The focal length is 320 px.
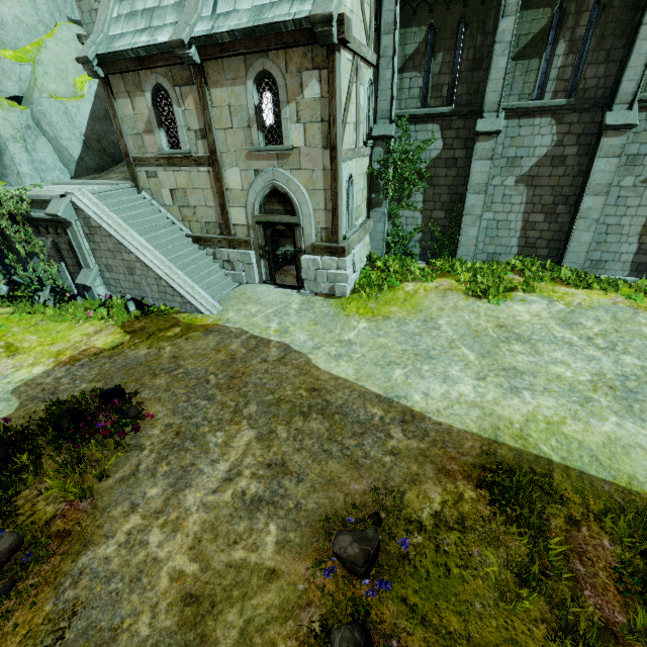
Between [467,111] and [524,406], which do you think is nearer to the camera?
[524,406]

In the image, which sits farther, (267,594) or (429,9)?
(429,9)

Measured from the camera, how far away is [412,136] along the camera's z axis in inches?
496

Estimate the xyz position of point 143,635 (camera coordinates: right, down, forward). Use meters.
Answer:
(-2.18, 3.76, 3.90)

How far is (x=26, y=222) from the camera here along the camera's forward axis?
39.8 ft

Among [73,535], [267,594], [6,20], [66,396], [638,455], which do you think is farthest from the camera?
[6,20]

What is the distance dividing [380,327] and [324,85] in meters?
6.91

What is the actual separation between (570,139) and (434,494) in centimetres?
1257

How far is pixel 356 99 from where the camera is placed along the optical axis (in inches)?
414

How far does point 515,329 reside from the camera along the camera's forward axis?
30.7 ft

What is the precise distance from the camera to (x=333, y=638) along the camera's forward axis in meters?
3.62

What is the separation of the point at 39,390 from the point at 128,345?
2.26 m

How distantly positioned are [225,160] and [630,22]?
41.8ft

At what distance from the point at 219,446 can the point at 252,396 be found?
4.58 ft

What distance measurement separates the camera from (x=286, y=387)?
7.66 meters

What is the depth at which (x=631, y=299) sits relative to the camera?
995 cm

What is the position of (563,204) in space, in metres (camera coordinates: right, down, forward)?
(8.73, -4.32, 11.77)

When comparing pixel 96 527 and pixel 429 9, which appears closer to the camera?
pixel 96 527

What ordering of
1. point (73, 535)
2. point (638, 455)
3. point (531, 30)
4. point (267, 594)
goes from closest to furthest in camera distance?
point (267, 594)
point (73, 535)
point (638, 455)
point (531, 30)

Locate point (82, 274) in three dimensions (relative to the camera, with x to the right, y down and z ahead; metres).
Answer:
(-8.79, -1.79, 11.80)

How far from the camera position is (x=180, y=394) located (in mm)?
7598

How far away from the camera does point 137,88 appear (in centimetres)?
1081

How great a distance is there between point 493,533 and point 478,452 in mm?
1443
